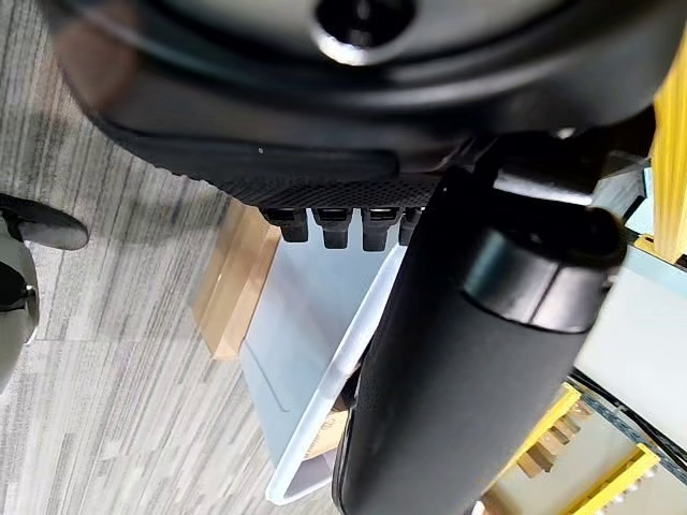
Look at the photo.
The distance from the camera to point <72, 408> is 29 in.
From the lens, point <493, 447> is about 3 in away.
The distance from the camera to point <307, 380> is 19 in.
The estimated depth of point <301, 308> from the camera is 20 in.
The range from the camera to point <122, 248> is 24 in.
Seen from the camera, point <44, 78> lies at a depth of 17 in.
Judging by eye, point <284, 411> is 20 in from the camera.
